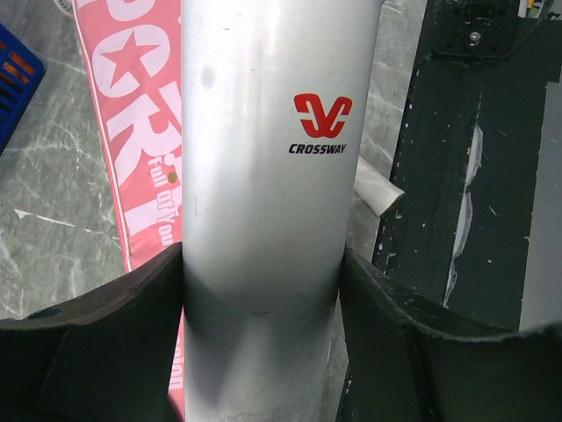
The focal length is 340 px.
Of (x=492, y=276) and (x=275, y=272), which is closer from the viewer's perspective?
(x=275, y=272)

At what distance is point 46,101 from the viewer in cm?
45.9

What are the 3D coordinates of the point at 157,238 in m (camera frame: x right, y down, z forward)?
(-0.122, 0.025, 0.344)

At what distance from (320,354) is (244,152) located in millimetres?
85

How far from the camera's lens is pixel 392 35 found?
0.361 metres

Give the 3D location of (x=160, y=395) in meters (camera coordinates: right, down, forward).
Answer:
(-0.038, 0.058, 0.109)

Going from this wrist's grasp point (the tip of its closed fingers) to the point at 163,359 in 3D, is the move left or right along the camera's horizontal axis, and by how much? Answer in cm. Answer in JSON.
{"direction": "left", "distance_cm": 3.2}

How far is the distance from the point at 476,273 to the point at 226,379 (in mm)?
240

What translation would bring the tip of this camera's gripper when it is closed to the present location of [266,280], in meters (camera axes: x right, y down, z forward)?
(0.002, 0.004, -0.039)

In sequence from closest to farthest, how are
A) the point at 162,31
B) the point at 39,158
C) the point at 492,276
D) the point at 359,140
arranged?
the point at 359,140 → the point at 492,276 → the point at 162,31 → the point at 39,158

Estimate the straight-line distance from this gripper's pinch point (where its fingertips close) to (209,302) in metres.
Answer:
0.039

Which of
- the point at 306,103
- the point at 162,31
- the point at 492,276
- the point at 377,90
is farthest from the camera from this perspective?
the point at 162,31

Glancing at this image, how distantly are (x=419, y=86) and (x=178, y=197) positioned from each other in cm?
26.4

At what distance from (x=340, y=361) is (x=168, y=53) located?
36.6 centimetres

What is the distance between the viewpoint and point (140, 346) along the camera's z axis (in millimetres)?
92

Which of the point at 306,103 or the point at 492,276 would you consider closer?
the point at 306,103

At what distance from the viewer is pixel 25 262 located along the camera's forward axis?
0.399 metres

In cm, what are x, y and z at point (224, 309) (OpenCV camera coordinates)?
(-1.9, 3.2, 11.5)

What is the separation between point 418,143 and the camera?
1.059 ft

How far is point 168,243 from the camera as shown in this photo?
0.338m

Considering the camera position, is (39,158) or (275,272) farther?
(39,158)

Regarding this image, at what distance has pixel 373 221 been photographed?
31.6 cm

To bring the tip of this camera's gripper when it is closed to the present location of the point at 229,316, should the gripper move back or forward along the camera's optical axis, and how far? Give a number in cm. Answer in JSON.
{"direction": "back", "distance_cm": 3.4}

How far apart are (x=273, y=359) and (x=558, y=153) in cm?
31.0

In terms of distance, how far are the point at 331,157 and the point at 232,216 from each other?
3.5 centimetres

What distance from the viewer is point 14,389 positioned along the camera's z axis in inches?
2.09

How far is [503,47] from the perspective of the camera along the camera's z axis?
321mm
